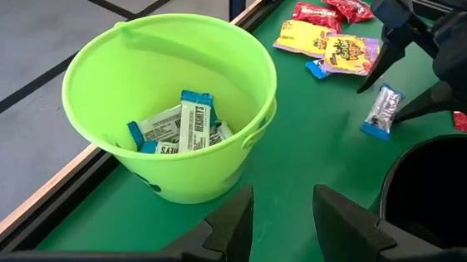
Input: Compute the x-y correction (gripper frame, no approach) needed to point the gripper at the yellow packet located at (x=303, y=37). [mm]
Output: The in-plane displacement from the gripper axis to the yellow packet located at (x=303, y=37) amounts to 51 mm to the right and 79 mm up.
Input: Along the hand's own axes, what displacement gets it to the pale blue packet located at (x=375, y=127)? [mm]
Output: Go 123 mm to the right, 26 mm down and 213 mm forward.
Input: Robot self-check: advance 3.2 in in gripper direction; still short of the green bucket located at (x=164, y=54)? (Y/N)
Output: Y
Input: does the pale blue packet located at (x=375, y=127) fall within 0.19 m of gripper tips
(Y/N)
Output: N
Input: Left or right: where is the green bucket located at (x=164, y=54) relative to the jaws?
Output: My answer: left.
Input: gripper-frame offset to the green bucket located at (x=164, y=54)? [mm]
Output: In the end effector's own frame, reaching the green bucket located at (x=164, y=54) takes a move of 101 mm to the left, 55 mm up and 168 mm forward.
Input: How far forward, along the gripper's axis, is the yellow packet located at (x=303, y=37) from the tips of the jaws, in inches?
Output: 13.2 in along the approach axis.
